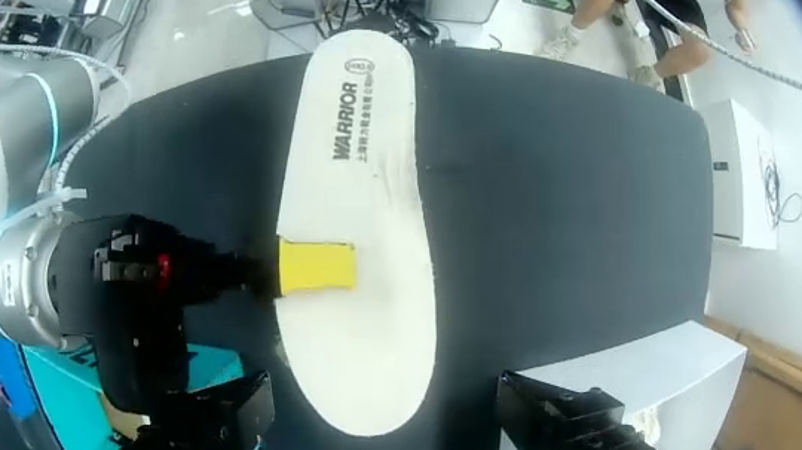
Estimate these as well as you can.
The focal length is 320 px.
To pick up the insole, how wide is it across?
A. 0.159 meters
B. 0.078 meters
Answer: B.
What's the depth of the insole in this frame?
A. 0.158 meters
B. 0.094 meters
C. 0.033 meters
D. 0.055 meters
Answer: A.
